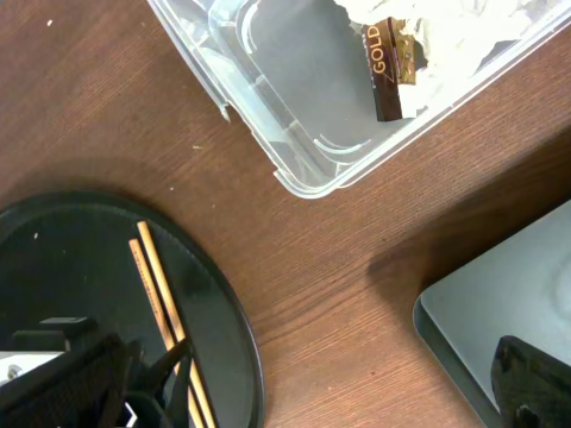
Q: The round black tray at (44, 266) sits on which side of the fingers, left or right?
A: left
Q: Estimate how much forward motion is left before the fingertips come level with the round black tray. [cm]
A: 25.7
